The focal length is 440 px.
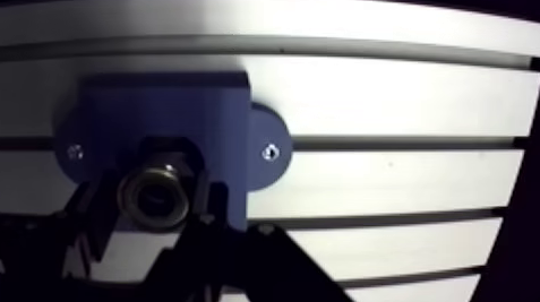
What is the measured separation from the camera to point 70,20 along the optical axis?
0.592ft

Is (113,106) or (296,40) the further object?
(296,40)

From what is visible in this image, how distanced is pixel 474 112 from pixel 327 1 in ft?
0.346

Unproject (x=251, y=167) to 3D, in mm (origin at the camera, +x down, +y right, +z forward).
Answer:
(8, -9, 211)

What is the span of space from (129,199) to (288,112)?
88 mm

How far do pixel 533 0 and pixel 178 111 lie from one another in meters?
0.204

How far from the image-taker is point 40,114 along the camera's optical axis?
0.198 m

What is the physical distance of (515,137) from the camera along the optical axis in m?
0.245

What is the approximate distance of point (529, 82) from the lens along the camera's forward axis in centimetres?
22.0

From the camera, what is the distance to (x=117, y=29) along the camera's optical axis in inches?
7.31

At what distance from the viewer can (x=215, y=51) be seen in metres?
0.199

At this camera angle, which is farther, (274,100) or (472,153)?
(472,153)

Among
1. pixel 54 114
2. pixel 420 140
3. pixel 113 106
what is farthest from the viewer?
pixel 420 140

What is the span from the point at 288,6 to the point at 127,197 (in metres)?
0.110

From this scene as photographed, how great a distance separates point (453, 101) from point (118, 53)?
175mm

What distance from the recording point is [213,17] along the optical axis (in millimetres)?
189

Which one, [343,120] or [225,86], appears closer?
[225,86]

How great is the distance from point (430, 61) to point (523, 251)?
1.774 metres

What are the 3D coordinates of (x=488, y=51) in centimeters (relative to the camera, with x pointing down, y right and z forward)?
(-5.5, 12.3, 21.7)

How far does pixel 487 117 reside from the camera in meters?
0.227

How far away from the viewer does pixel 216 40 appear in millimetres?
199

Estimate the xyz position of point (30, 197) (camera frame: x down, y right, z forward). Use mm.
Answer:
(27, -135, 218)

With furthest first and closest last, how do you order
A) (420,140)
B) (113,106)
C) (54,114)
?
(420,140) → (54,114) → (113,106)
